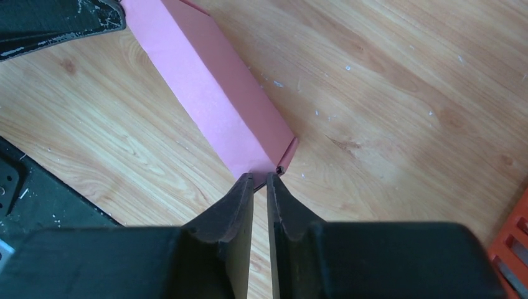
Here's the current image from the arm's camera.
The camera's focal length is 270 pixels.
Question: Can you confirm the jaws are lined up with the paper box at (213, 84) to within 3 cm?
Answer: nope

Question: How far away along the pointing direction is the paper box from the gripper fingertips?
Answer: 3.4 cm along the approach axis.

